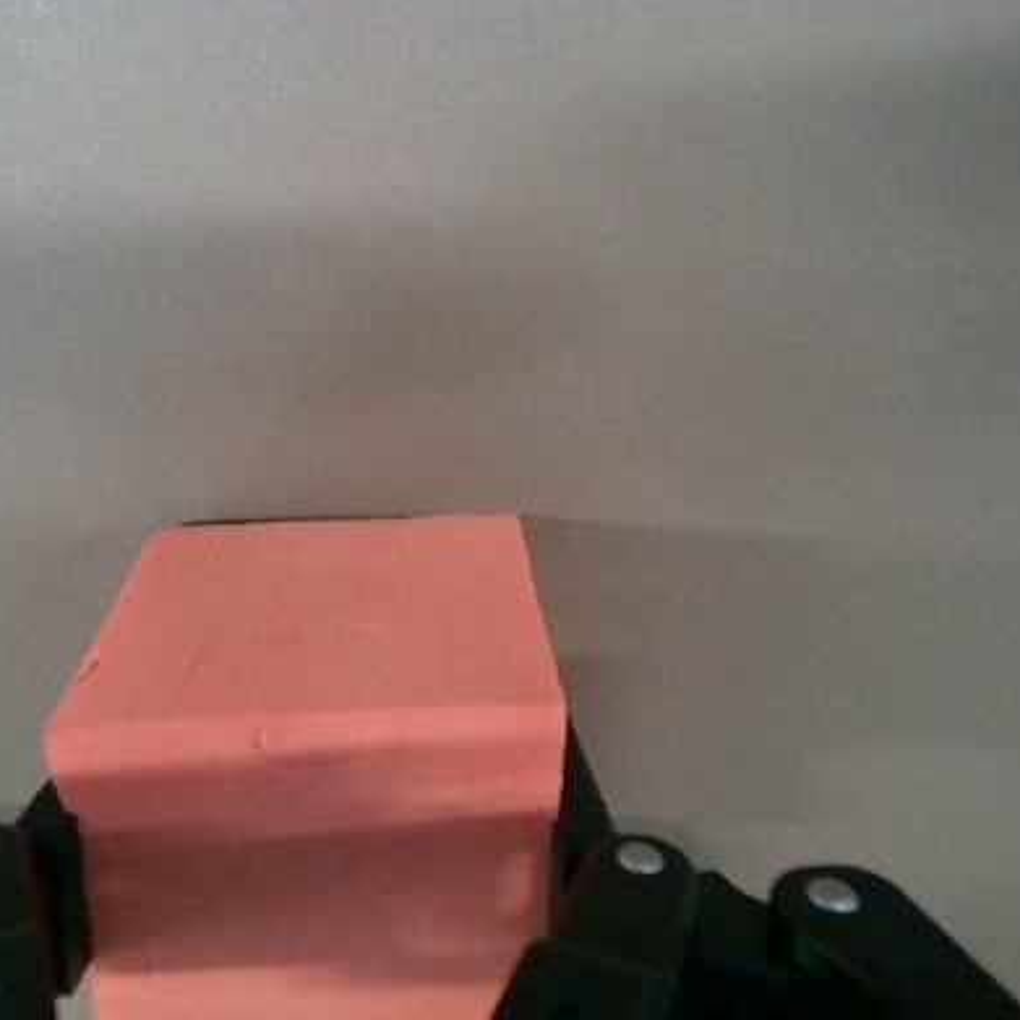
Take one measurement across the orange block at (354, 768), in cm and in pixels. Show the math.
True size ≈ 5.9 cm
Opposite edges: (50, 768), (559, 768)
Apparent size = 559 − 50 = 509 px
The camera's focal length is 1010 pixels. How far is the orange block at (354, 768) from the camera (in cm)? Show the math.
Depth = focal length × true size ÷ apparent size = 1010 × 5.9 ÷ 509 = 11.7 cm
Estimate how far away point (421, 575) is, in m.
0.15
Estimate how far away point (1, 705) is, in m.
0.19
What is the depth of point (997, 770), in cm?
17.8
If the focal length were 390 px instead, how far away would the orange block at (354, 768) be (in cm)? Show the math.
Depth = focal length × true size ÷ apparent size = 390 × 5.9 ÷ 509 = 4.5 cm
